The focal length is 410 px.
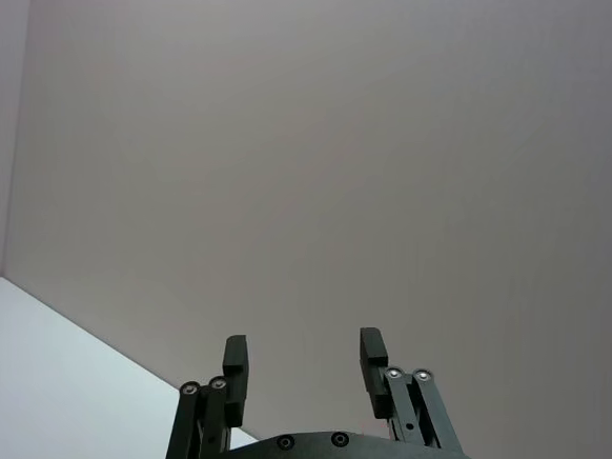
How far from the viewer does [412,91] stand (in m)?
0.418

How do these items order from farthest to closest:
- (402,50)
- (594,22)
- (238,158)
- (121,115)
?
(121,115)
(238,158)
(402,50)
(594,22)

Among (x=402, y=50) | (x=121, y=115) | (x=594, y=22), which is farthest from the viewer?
(x=121, y=115)

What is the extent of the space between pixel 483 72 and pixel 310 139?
189mm

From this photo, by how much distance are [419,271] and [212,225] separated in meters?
0.273

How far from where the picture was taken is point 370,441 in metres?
0.103

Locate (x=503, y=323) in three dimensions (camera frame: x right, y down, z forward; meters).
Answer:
(0.178, 0.085, 0.377)

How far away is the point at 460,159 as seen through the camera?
1.309 ft

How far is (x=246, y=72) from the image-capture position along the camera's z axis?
1.649ft

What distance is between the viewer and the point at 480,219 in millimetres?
389

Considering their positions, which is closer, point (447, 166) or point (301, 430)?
point (447, 166)

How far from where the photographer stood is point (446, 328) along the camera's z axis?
1.312 ft

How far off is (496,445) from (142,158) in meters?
0.555

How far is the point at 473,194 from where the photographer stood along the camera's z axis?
0.392 m

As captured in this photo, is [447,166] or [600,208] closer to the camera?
[600,208]

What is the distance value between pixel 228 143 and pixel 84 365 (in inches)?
13.95

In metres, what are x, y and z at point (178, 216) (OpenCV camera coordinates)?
(-0.178, -0.018, 0.570)

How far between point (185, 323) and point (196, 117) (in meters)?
0.279

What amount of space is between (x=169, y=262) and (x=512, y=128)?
453 mm

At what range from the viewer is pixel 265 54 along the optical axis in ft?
1.604

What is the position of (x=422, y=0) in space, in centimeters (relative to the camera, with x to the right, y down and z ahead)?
(11.4, -22.5, 40.3)

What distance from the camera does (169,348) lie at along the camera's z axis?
574 mm

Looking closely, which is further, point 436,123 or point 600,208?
point 436,123
